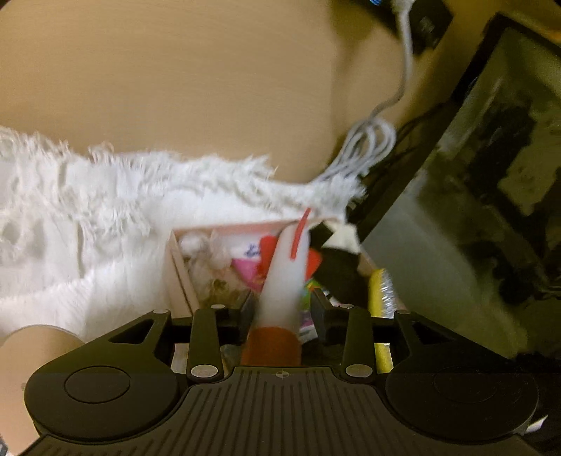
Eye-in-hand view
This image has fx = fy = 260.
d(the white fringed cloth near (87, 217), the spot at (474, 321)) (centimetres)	39.6
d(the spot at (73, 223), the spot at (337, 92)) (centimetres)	27.9
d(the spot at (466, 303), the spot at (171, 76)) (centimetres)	36.9
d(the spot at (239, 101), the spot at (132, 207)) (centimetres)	13.0
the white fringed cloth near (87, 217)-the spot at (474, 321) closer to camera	white fringed cloth near (87, 217)
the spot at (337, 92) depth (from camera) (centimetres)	25.0
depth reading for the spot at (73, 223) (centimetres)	15.0
